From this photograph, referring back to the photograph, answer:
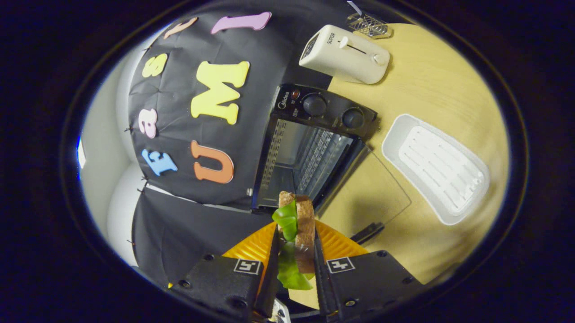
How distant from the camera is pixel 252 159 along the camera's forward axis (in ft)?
2.66

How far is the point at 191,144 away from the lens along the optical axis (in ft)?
2.38

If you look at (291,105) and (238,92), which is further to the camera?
(238,92)

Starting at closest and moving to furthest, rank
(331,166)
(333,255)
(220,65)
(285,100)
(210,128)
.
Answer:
1. (333,255)
2. (285,100)
3. (331,166)
4. (220,65)
5. (210,128)

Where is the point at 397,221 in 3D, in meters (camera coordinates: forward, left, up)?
(0.154, -0.162, -0.096)

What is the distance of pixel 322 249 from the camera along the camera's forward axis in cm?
8.3

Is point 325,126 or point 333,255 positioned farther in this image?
point 325,126

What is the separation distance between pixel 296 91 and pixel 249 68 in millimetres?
523

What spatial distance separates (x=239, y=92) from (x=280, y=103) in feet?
1.72

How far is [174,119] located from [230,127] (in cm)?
39.1

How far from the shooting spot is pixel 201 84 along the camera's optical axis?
1.700ft

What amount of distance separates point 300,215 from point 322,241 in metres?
0.03

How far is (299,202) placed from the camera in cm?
11.8

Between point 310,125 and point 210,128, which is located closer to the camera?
point 310,125

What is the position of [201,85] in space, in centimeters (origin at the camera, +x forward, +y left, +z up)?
(52.3, 44.5, 45.5)

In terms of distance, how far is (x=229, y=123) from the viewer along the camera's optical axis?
666 millimetres

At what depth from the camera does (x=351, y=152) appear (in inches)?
9.61

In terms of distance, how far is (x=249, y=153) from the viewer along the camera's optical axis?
781mm

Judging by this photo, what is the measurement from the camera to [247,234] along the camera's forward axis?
87.2 cm

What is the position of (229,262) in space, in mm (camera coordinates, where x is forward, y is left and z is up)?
(60, 35, -65)

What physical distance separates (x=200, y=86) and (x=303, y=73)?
20.37 inches

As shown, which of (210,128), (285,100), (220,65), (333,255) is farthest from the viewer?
(210,128)

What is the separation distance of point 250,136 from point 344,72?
586mm
